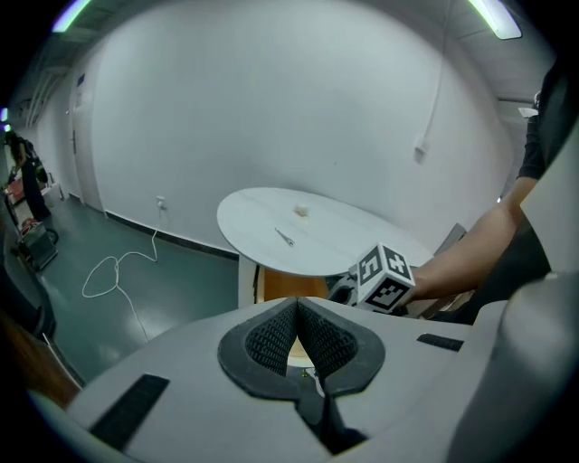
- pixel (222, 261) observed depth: 45.3 in
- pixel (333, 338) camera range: 2.4 in
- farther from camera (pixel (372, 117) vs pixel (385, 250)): pixel (372, 117)
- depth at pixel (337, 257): 14.8 in
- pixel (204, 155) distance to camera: 28.4 in
